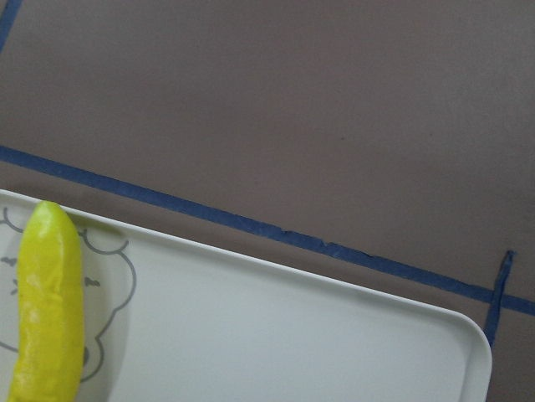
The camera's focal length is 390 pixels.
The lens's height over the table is 28 cm.
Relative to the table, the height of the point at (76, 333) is 3 cm.
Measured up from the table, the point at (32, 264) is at 3 cm.
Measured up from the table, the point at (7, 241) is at 0 cm.
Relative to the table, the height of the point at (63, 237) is 3 cm.
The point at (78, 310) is 2 cm above the table.
